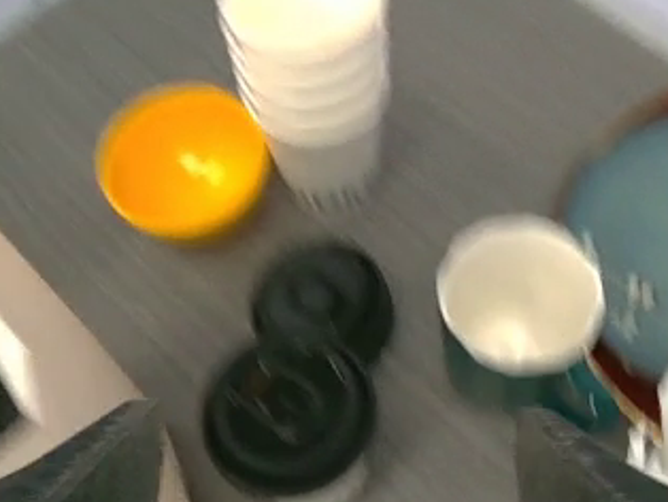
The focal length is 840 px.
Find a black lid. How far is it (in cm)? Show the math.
Position in the image: (288, 409)
Edges: (205, 418), (373, 425)
Size in pixels = √((373 - 205)² + (425 - 418)²) = 168 px
Actual size ≈ 8.2 cm
Depth = focal length · actual size / size in pixels = 840 · 8.2 / 168 = 41.0 cm
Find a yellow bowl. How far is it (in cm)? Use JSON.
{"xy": [184, 164], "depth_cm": 58.9}
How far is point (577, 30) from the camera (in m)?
0.644
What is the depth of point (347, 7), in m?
0.442
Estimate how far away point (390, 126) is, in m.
0.618
